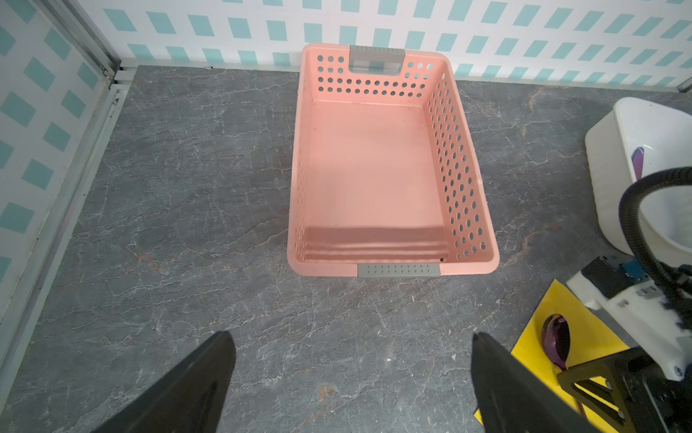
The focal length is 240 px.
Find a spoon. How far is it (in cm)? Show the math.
Location: (556, 328)
Edge pixels: (541, 342), (569, 342)
Size in the image = 569 - 541 = 28 px
Real size ≈ 3.4 cm
Distance = focal length · real size / size in the image = 240 · 3.4 / 28 = 29.1 cm
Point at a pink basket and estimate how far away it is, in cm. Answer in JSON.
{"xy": [390, 214], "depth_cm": 33.8}
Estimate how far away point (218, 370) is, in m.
0.09
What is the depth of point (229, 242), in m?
0.30
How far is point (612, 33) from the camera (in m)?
0.45
